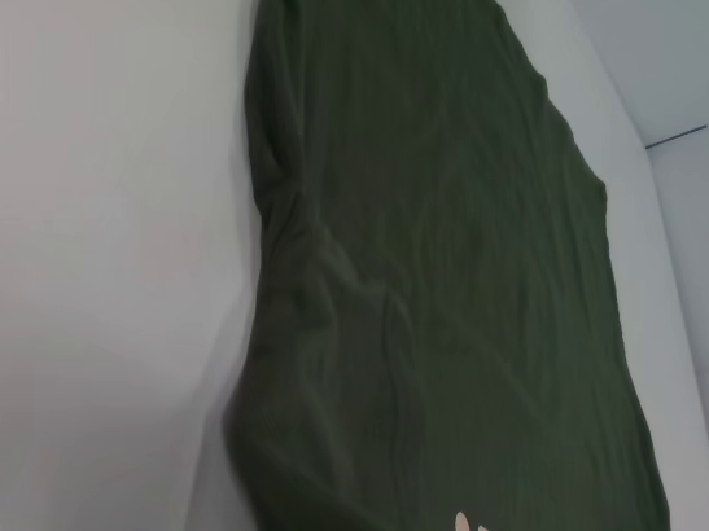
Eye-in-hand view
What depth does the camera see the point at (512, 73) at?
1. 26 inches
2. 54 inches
1. 26 inches
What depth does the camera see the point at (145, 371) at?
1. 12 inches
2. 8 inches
2. 8 inches
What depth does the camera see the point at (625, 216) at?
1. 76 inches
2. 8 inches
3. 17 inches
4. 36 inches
4. 36 inches
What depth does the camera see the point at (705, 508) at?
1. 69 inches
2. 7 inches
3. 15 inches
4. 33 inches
4. 33 inches
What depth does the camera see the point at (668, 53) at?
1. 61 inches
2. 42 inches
2. 42 inches
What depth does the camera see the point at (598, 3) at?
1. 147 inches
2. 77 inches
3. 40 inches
3. 40 inches
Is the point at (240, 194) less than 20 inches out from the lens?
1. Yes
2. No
1. Yes
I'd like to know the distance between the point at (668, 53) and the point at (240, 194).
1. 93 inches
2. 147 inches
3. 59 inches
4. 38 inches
4. 38 inches
